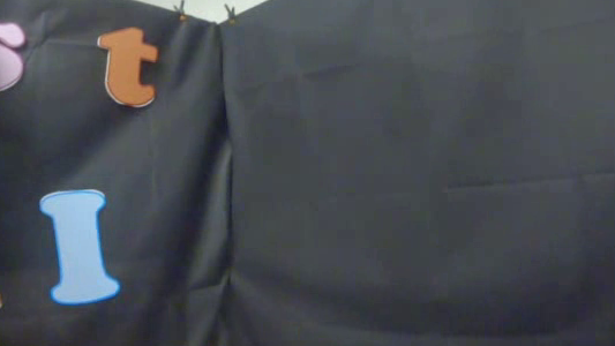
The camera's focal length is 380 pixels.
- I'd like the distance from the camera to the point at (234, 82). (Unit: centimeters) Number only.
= 114
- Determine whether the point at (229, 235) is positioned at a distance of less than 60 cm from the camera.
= No.
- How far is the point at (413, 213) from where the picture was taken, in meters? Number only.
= 0.78
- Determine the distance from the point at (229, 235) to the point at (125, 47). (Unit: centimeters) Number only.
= 72
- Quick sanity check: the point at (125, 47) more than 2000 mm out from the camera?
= No.
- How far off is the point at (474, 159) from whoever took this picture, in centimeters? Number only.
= 72
